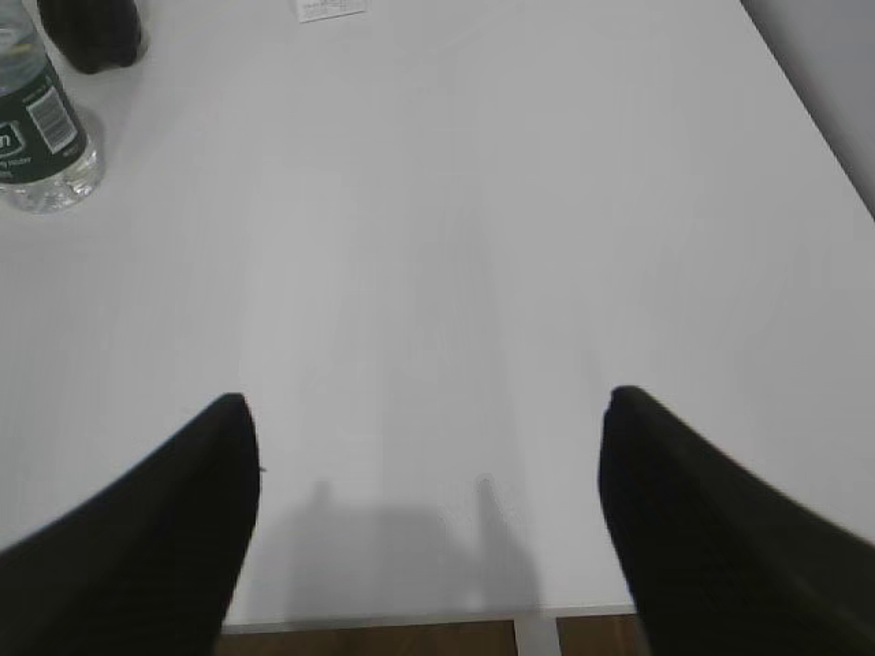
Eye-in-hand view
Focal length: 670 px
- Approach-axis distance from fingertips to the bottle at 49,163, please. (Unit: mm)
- 259 mm
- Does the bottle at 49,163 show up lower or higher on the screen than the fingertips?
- higher
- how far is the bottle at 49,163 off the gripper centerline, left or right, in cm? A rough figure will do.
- 20 cm left
